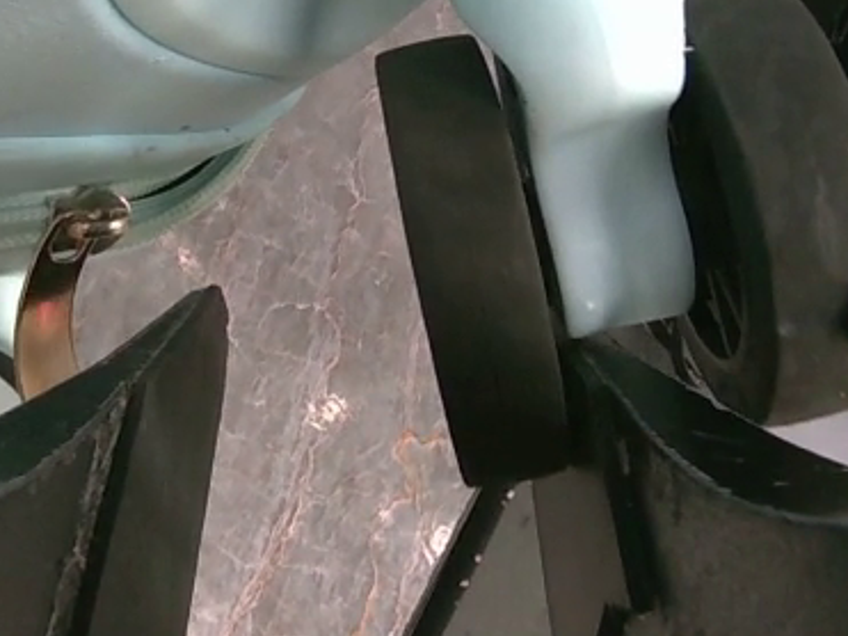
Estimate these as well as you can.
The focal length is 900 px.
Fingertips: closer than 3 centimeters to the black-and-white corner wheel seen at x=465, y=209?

no

